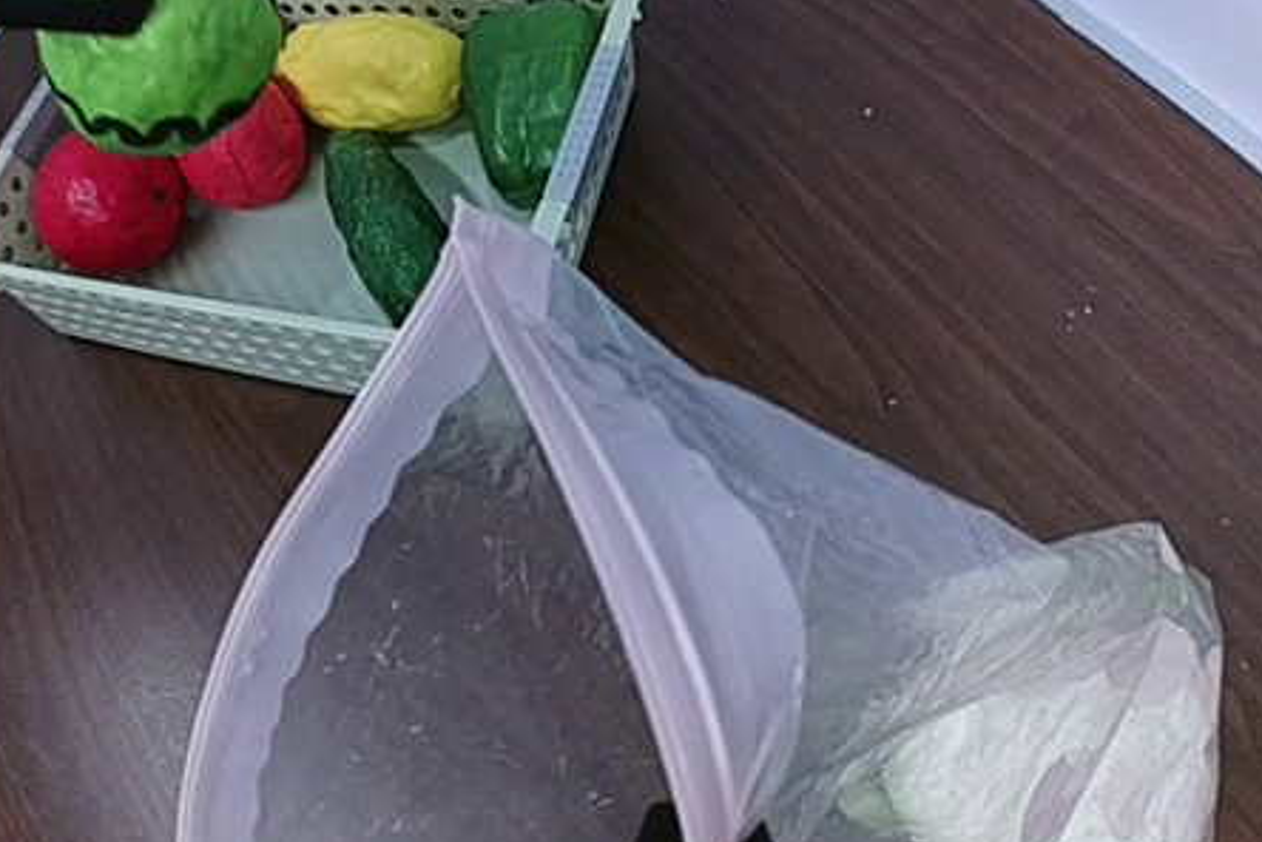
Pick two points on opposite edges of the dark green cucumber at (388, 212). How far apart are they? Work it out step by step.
Physical span ~ 3.9 cm
Edges: (345, 242), (421, 191)
Span in pixels = sqrt((421 - 345)**2 + (242 - 191)**2) = 92 px
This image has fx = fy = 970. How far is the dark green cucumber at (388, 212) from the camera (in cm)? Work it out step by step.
Depth = focal length * physical span / span in pixels = 970 * 3.9 / 92 = 41.1 cm
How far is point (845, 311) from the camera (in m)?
0.41
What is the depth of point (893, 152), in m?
0.45
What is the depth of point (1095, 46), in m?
0.48
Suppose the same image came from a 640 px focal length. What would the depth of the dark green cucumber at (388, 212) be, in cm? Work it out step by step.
Depth = focal length * physical span / span in pixels = 640 * 3.9 / 92 = 27.1 cm
